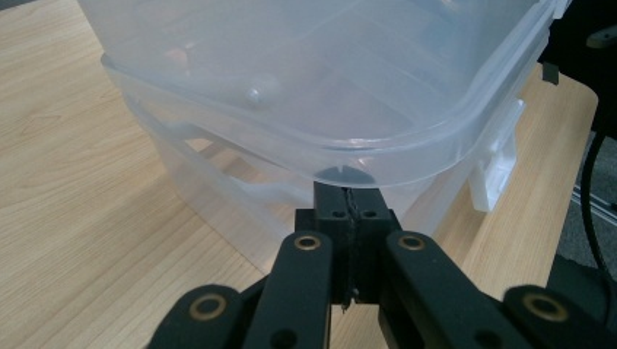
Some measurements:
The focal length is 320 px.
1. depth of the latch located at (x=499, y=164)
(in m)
0.234
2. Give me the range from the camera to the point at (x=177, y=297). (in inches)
8.3
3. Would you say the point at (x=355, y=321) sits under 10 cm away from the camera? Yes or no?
No
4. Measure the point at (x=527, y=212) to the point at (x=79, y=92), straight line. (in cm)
43.5
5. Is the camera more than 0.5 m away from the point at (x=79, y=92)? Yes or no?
No
